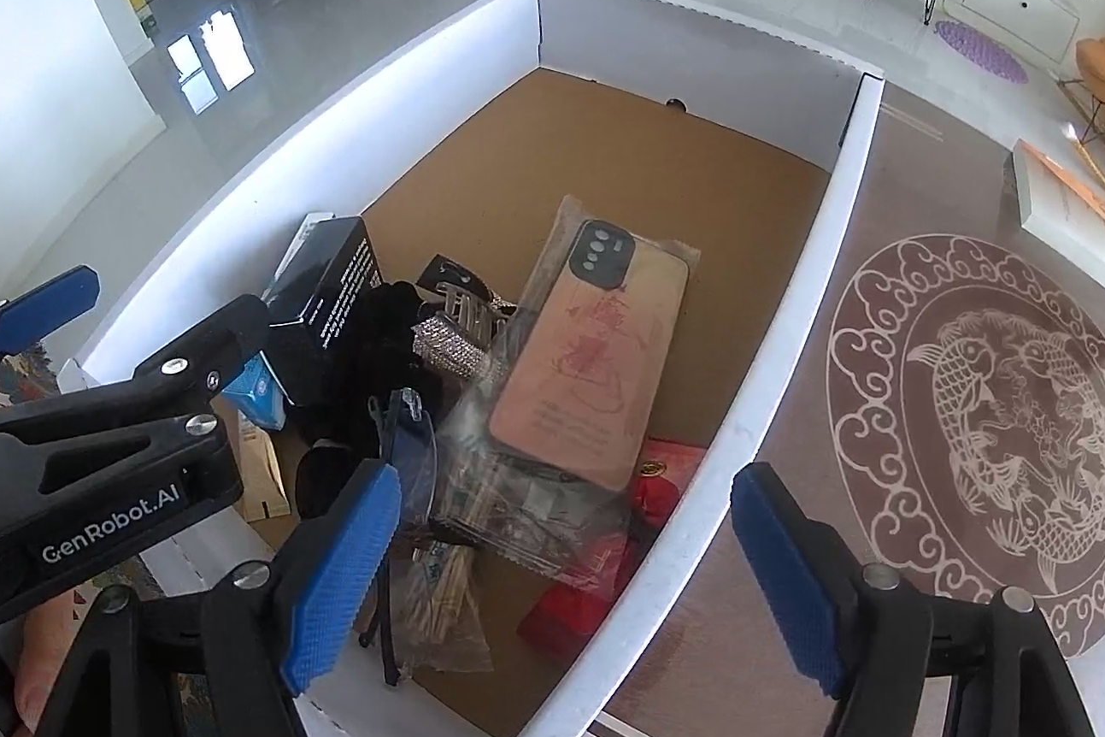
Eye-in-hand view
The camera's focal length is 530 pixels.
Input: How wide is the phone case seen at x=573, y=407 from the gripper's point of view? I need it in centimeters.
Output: Maybe 6.9 centimeters.
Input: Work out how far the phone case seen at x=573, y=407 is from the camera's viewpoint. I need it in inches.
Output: It's roughly 9.8 inches from the lens.
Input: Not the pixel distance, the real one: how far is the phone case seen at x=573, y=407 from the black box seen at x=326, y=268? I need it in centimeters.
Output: 13.7 centimeters
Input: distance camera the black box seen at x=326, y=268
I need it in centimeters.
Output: About 23.6 centimeters from the camera.
